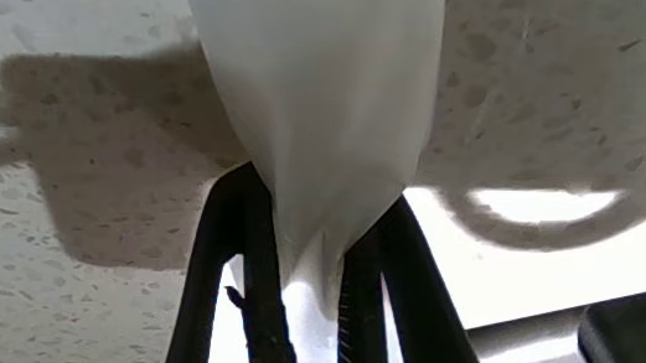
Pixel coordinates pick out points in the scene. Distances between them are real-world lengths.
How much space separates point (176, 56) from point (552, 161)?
0.204ft

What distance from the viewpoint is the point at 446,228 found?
14.7cm

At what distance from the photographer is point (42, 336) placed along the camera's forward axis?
18.0 cm

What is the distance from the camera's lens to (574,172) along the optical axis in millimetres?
135

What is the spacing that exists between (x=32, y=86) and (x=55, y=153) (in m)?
0.016

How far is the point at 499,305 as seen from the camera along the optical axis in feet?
0.564

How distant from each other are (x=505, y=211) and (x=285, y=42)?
0.201 ft

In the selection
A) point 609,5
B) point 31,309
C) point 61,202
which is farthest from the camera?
point 31,309

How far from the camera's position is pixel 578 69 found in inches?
4.55

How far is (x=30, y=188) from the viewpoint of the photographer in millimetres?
133

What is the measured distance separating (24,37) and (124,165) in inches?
1.16

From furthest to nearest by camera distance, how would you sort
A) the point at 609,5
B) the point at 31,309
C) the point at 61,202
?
1. the point at 31,309
2. the point at 61,202
3. the point at 609,5

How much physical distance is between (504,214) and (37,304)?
0.097 meters

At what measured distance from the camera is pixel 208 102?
4.61 inches

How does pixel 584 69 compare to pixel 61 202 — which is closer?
pixel 584 69

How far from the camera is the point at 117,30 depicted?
105 millimetres

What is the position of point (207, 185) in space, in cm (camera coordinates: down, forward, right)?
(0.1, 13.4, -2.0)

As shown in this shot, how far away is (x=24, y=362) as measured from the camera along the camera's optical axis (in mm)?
191

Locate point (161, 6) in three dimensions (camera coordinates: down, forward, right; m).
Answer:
(-0.022, 0.102, -0.021)

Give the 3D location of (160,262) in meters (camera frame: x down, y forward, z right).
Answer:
(0.016, 0.154, -0.032)

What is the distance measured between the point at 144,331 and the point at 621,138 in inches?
4.22

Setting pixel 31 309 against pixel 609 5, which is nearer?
pixel 609 5
